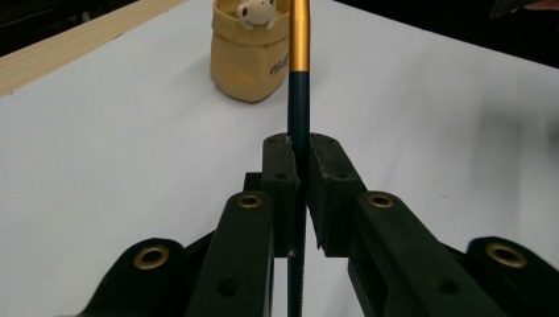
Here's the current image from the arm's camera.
How far back from the lens is the spot at pixel (69, 288) (mm)? No need to be exact.
Approx. 167 mm
Which is nearer in depth, the spot at pixel (92, 94) or the spot at pixel (182, 64)?
The spot at pixel (92, 94)
Find the distance between the spot at pixel (400, 33) and the camera. In mm, please. No need to be exact.
Approx. 400 mm
What is the distance between the spot at pixel (36, 293) and the spot at pixel (400, 33), measured point to point (mm)? No need to be exact.
Approx. 464 mm
From the camera, how far is the spot at pixel (36, 293) (mm)? No need to be exact.
Approx. 164 mm
depth from camera for the spot at pixel (435, 111)
In mm, please. No need to be exact.
Approx. 299 mm
Please report the distance between the lens and the spot at pixel (336, 181). In mm, please. No need to be exact.
Approx. 79 mm
